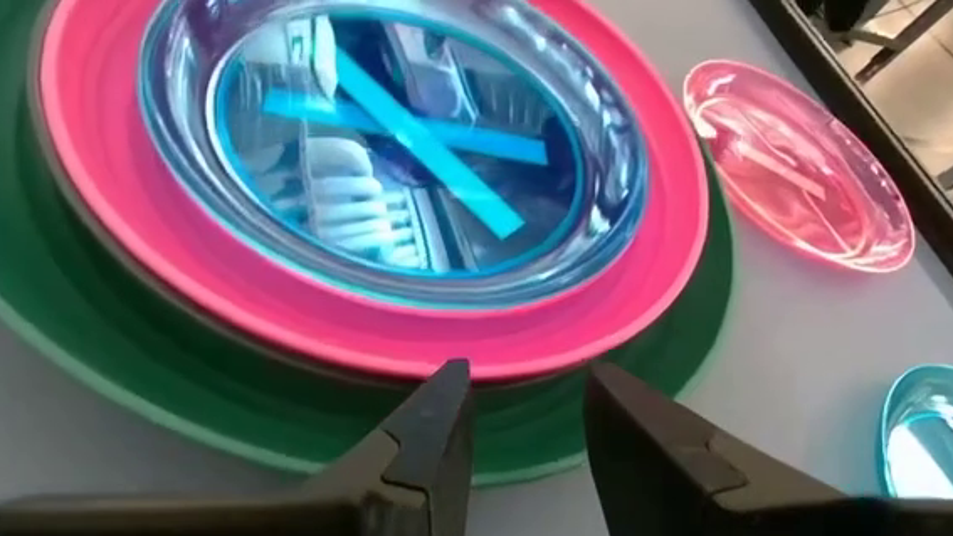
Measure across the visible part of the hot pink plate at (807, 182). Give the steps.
Actual size: about 15.4 cm
Opposite edges: (687, 78), (904, 264)
Size in the image = sqrt((904 - 687)^2 + (264 - 78)^2) = 286 px
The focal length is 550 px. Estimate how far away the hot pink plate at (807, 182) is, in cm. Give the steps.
Depth = focal length * actual size / size in the image = 550 * 15.4 / 286 = 29.6 cm
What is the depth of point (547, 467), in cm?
12.2
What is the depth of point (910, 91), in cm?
328.0
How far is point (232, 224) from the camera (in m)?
0.12
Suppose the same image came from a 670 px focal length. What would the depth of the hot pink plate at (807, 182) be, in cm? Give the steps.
Depth = focal length * actual size / size in the image = 670 * 15.4 / 286 = 36.1 cm
